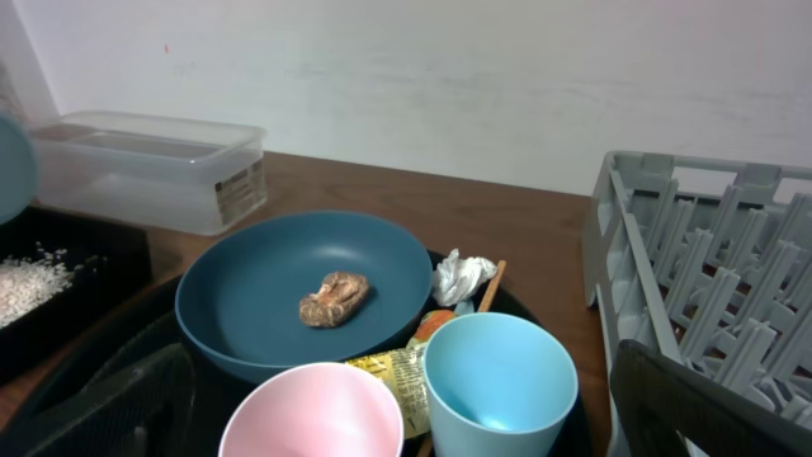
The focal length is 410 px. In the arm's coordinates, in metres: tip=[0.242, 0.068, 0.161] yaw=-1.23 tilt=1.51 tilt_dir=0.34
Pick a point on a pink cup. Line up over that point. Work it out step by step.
Pink cup: pixel (322, 411)
Spot straight below the gripper: below the image
Offset right in the image ≈ -0.043 m
Offset up in the image ≈ 0.075 m
Image right, in the arm's axes = (cos(yaw), sin(yaw)) = (cos(-1.23), sin(-1.23)) = (0.334, -0.942)
Image up, in the arm's axes = (-sin(yaw), cos(yaw)) = (0.942, 0.334)
Move = offset right × image right + offset up × image up = -0.043 × (0.334, -0.942) + 0.075 × (0.942, 0.334) = (0.056, 0.066) m
Target = tip + move = (0.242, 0.068) + (0.056, 0.066) = (0.298, 0.134) m
Distance to move = √(0.056² + 0.066²) = 0.087 m
Lined up to begin with (within 0.02 m)? 0.087 ≥ 0.02, so no
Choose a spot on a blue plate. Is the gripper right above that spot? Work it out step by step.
Blue plate: pixel (246, 283)
Spot straight below the gripper: below the image
Offset right in the image ≈ -0.148 m
Offset up in the image ≈ 0.243 m
Image right, in the arm's axes = (cos(yaw), sin(yaw)) = (cos(-1.23), sin(-1.23)) = (0.334, -0.942)
Image up, in the arm's axes = (-sin(yaw), cos(yaw)) = (0.942, 0.334)
Move = offset right × image right + offset up × image up = -0.148 × (0.334, -0.942) + 0.243 × (0.942, 0.334) = (0.179, 0.221) m
Target = tip + move = (0.242, 0.068) + (0.179, 0.221) = (0.421, 0.289) m
Distance to move = √(0.179² + 0.221²) = 0.284 m
Lined up (within 0.02 m)? 0.284 ≥ 0.02, so no
